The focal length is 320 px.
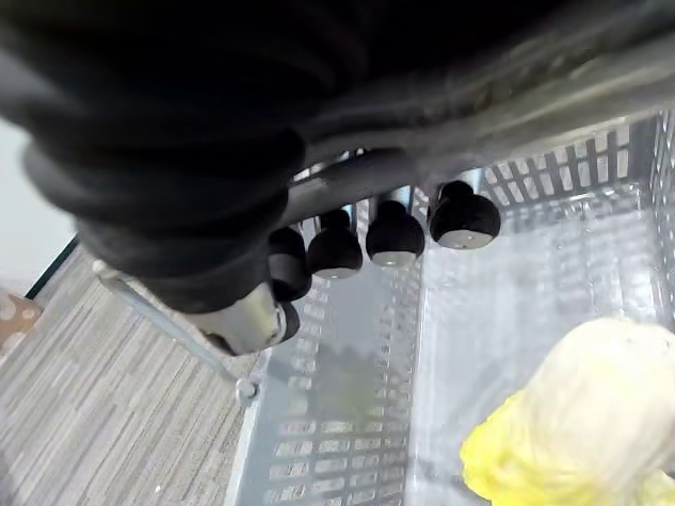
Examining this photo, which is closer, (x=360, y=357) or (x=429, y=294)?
(x=360, y=357)

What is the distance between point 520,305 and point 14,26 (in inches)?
15.01

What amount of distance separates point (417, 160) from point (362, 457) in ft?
0.855

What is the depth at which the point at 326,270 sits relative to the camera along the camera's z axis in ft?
0.397

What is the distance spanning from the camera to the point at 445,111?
0.232 ft

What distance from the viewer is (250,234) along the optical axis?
65mm

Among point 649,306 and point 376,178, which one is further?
point 649,306

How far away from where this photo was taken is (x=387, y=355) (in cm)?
31.4

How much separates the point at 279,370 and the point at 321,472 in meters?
0.083

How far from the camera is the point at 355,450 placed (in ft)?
0.833

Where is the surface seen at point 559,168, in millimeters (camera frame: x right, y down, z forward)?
(218, -83, 325)

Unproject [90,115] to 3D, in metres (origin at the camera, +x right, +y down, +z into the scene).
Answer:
(-0.033, -0.018, 0.042)

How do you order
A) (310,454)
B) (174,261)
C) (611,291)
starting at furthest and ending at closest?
(611,291), (310,454), (174,261)

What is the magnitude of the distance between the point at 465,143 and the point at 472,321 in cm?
31.3

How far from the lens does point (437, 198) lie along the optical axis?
0.117 meters

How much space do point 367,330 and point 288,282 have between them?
0.195 metres

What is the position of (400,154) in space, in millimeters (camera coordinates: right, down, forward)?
(16, -25, 82)

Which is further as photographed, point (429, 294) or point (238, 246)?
point (429, 294)

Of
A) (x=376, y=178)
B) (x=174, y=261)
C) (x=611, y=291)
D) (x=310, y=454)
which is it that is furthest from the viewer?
(x=611, y=291)

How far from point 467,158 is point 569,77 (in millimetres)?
24

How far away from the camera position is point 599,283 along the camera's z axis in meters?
0.306

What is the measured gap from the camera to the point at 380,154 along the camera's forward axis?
84 mm

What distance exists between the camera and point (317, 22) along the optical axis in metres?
0.047
